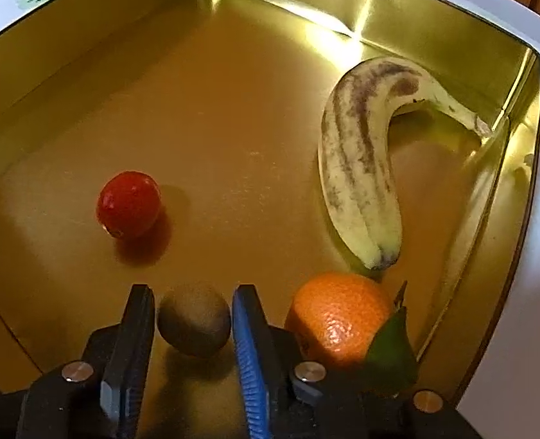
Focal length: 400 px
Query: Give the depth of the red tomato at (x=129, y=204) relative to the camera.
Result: 15.4 cm
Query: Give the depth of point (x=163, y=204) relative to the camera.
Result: 18.2 cm
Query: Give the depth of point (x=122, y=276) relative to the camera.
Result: 16.3 cm
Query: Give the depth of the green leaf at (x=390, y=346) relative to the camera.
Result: 10.8 cm
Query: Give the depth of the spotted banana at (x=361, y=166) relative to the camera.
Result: 15.6 cm
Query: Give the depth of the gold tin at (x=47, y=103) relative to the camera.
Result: 21.7 cm
